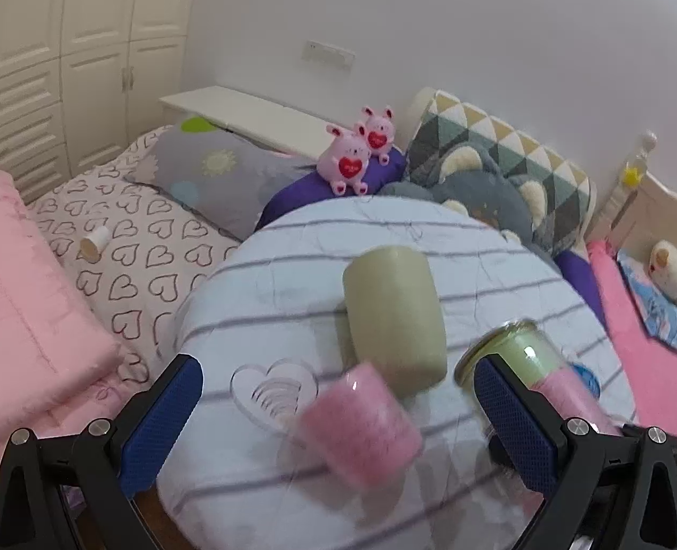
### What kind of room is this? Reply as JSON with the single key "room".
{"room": "bedroom"}

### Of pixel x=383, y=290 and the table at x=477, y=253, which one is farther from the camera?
the table at x=477, y=253

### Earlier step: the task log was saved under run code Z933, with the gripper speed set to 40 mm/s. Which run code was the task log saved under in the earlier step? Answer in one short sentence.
The task log was saved under run code Z933.

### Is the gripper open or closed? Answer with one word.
Open

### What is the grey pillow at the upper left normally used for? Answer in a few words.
Resting your head on

